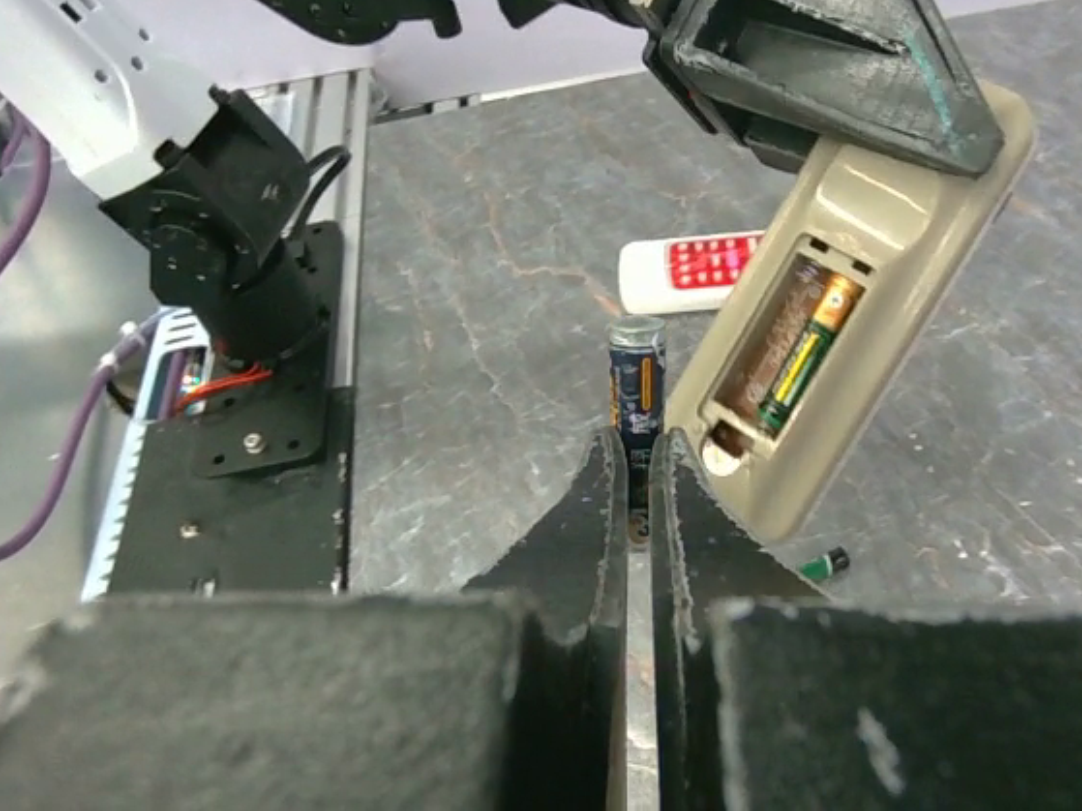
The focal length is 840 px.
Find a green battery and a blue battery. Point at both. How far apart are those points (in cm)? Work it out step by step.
Green battery: at (841, 293), depth ≈ 20.9 cm
Blue battery: at (635, 331), depth ≈ 13.9 cm
Difference in the image plane ≈ 5.1 cm
Depth difference = 20.9 − 13.9 = 7.0 cm
Distance = √(difference in the image plane² + depth difference²) = √(5.1² + 7.0²) = 8.7 cm
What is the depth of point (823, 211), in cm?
21.4
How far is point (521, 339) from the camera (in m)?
0.50
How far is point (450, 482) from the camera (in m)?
0.43
